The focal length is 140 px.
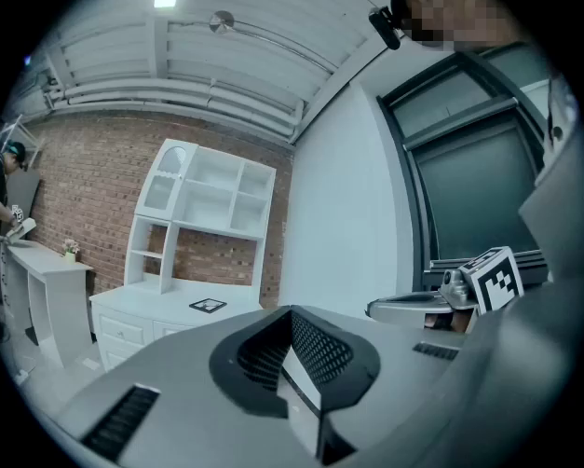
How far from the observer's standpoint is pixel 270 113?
1.21 meters

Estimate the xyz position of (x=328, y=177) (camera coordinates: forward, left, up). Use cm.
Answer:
(107.6, -29.3, 45.7)

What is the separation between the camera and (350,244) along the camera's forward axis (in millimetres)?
778

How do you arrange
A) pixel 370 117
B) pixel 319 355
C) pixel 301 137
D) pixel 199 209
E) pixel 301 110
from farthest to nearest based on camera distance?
1. pixel 301 137
2. pixel 301 110
3. pixel 199 209
4. pixel 370 117
5. pixel 319 355

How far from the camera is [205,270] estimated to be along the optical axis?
3.746 feet

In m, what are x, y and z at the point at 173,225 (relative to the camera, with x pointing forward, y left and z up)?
(0.858, 0.866, 0.066)

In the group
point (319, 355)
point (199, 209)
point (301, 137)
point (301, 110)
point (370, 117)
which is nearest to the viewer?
point (319, 355)

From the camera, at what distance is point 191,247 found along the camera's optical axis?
1.11 metres

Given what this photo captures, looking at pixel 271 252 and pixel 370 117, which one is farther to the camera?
pixel 271 252

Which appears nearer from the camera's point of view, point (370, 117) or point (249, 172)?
point (370, 117)

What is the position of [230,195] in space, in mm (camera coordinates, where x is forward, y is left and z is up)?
(1115, 518, 327)

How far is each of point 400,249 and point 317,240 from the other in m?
0.59

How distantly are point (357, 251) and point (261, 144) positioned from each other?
1.67 m

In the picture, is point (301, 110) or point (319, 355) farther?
point (301, 110)

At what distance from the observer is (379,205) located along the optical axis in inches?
25.58

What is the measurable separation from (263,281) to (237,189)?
0.92m

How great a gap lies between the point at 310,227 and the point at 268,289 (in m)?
0.79

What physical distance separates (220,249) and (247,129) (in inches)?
58.05

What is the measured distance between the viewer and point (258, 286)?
107.9 cm

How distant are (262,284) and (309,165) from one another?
1.33 m

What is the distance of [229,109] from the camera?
3.738ft

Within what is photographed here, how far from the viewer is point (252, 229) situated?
1.33m

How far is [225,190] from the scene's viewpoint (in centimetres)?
104.6
